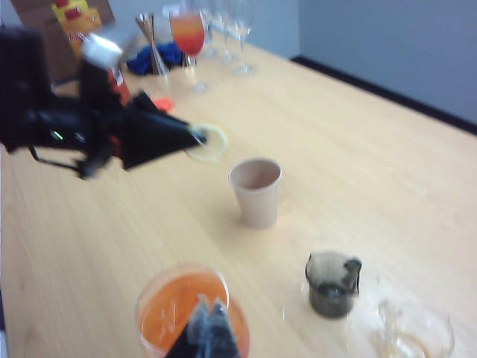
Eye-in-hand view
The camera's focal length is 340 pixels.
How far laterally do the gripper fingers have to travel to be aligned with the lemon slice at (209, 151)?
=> 0.030 meters to the left
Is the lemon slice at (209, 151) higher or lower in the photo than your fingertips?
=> higher
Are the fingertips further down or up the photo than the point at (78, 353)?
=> up
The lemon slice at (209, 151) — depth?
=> 0.349 meters
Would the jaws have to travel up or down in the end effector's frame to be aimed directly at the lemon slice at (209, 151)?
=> down
